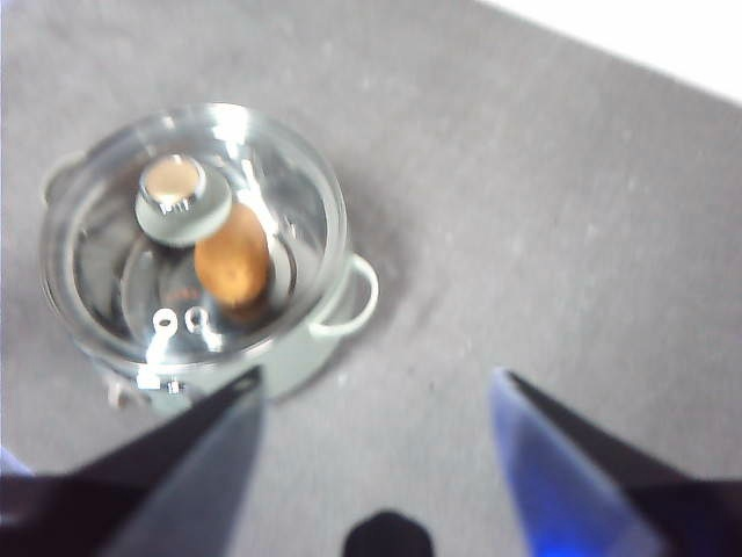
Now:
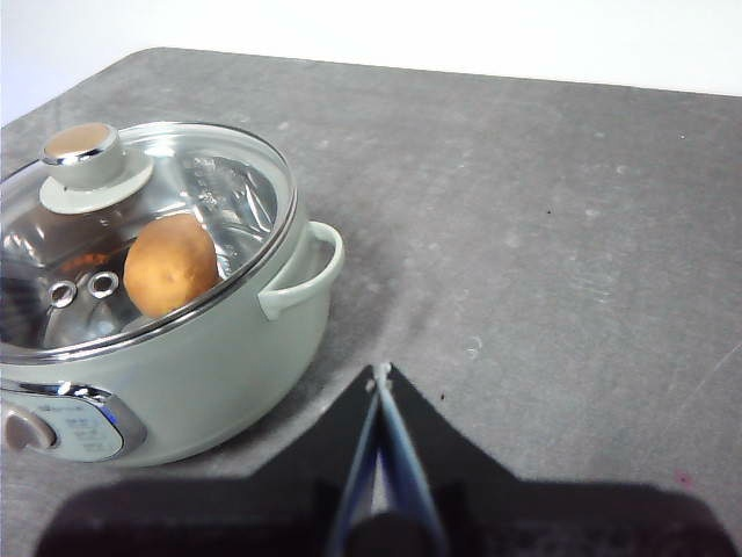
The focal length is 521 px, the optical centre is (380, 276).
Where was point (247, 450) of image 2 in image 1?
[281, 402]
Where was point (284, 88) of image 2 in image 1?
out of view
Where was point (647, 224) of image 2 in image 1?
[635, 252]
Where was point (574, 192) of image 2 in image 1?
[584, 201]
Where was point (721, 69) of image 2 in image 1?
out of view
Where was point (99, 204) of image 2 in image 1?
[194, 237]
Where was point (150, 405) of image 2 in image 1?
hidden
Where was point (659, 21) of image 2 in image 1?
[722, 27]
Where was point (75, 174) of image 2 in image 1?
[172, 214]
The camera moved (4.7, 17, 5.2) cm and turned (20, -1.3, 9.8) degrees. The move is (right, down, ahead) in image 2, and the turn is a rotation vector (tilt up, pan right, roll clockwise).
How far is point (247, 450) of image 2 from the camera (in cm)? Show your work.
In image 1: (281, 402)
Lens distortion: small
With the camera's turn undone = (281, 402) rotated by (-20, 1.3, -9.8) degrees = (321, 638)
Disparity in y = 638 − 450 = 188 px
Pixels from centre = 638 − 276 = 362 px
Depth = (focal length × move down − pixels from centre × move ahead) ÷ disparity = (521 × 17 − 362 × 5.2) ÷ 188 = (8857 − 1882.4) ÷ 188 = 6974.6 ÷ 188 = 37.1 cm
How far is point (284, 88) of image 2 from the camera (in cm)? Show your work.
In image 1: out of view, so can't triangulate
Depth by eye ≈ 78.8 cm
